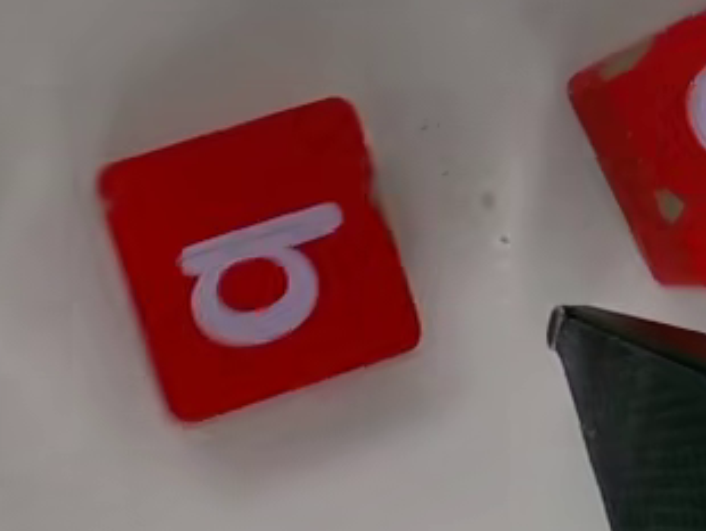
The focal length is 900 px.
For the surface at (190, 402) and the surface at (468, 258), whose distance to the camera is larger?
the surface at (468, 258)
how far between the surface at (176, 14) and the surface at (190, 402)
5.2 centimeters
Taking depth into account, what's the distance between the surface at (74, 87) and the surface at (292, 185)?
3.4 centimeters
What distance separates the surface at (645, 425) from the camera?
9.0 centimeters
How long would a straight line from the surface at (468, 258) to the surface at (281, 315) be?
3.4 centimeters
